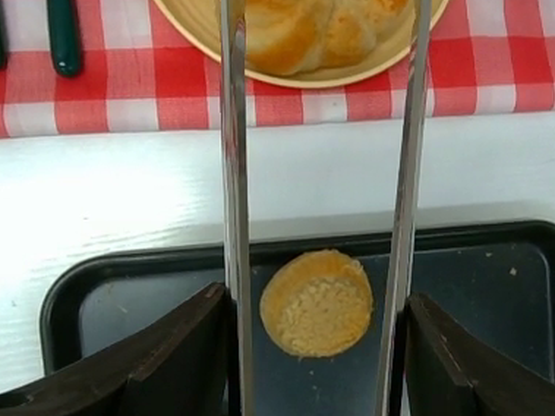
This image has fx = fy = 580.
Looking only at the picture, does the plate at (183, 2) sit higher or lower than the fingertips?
higher
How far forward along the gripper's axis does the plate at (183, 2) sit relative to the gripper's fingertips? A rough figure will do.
around 23 centimetres
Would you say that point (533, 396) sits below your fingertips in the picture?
yes
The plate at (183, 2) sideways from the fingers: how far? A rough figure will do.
left 8 centimetres
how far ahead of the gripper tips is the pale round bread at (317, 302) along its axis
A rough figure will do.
around 10 centimetres
